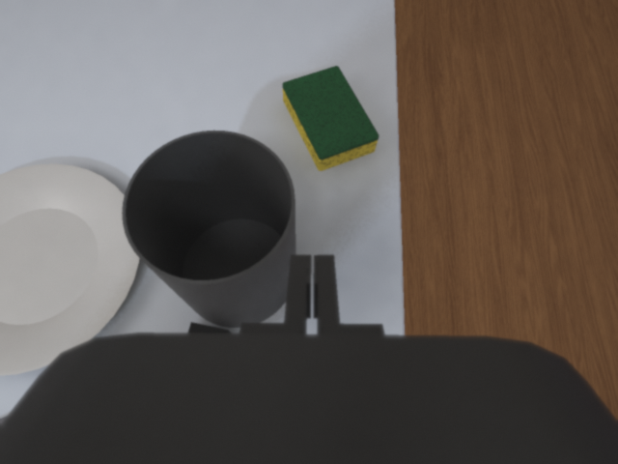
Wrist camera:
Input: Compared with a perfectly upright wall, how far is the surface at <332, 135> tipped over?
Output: About 90°
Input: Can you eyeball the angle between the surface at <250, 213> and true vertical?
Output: About 0°
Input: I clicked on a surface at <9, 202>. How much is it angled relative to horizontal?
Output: About 20°
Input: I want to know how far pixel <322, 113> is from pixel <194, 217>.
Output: About 6.1 in
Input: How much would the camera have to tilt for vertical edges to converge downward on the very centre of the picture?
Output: About 23°
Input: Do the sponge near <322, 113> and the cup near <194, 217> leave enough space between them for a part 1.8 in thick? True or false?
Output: True
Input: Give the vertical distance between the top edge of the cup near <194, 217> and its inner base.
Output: About 5.0 in
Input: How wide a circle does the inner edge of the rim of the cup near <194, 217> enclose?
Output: About 3.7 in
